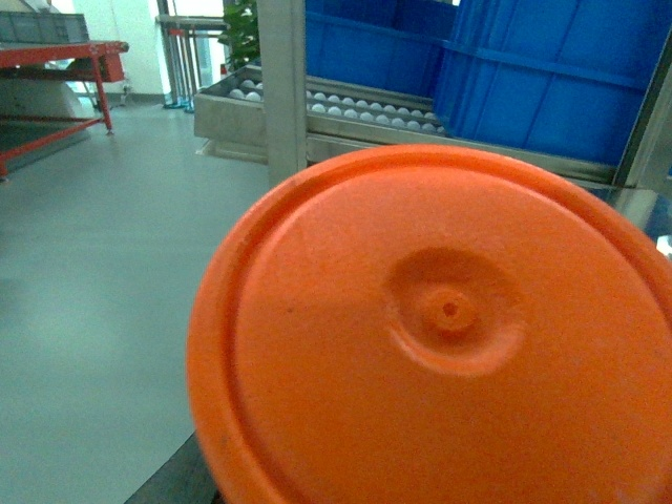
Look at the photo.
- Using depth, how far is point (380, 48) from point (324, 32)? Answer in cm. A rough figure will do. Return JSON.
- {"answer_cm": 16}
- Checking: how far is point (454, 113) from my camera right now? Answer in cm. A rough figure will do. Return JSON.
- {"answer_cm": 84}
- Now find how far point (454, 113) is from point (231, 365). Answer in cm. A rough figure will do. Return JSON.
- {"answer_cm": 86}
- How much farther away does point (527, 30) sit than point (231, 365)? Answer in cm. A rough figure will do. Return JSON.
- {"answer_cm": 65}
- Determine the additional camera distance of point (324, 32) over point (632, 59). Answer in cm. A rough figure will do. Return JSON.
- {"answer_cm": 39}
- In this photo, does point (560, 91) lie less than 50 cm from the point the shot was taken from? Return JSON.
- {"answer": false}
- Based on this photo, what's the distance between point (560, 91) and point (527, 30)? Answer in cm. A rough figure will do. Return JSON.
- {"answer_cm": 12}
